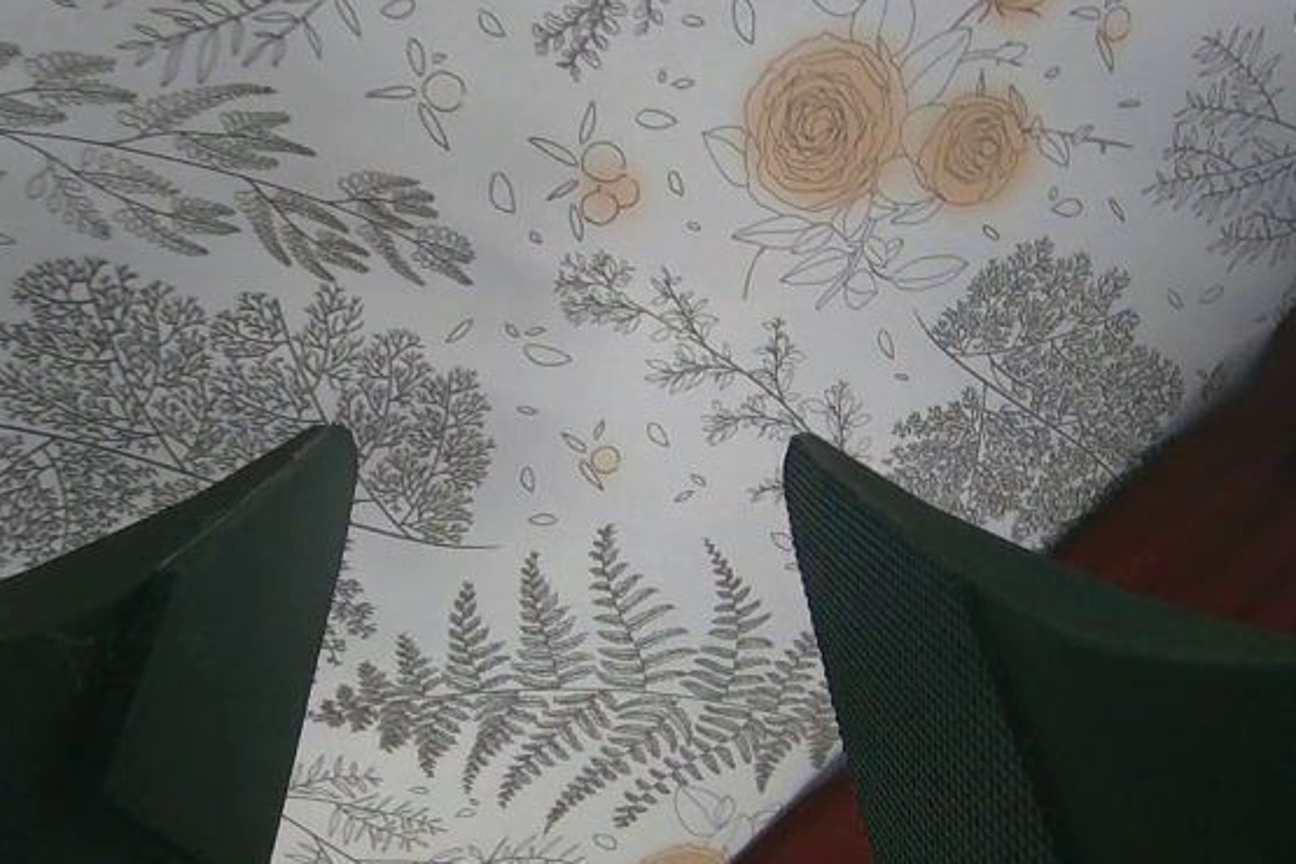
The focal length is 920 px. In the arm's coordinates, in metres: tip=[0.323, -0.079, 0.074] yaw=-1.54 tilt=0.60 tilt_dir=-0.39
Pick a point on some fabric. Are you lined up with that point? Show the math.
Fabric: pixel (575, 134)
Spot straight below the gripper: (494, 334)
Offset right in the picture ≈ 0.018 m
Offset up in the picture ≈ 0.043 m
Picture right, in the arm's axes = (cos(yaw), sin(yaw)) = (cos(-1.54), sin(-1.54)) = (0.031, -1.000)
Picture up, in the arm's axes = (-sin(yaw), cos(yaw)) = (1.000, 0.031)
Move = offset right × picture right + offset up × picture up = 0.018 × (0.031, -1.000) + 0.043 × (1.000, 0.031) = (0.044, -0.017) m
Goal = tip + move = (0.323, -0.079) + (0.044, -0.017) = (0.367, -0.096) m
Length of the move = √(0.044² + (-0.017)²) = 0.047 m
Lined up (within 0.02 m)? 0.047 ≥ 0.02, so no
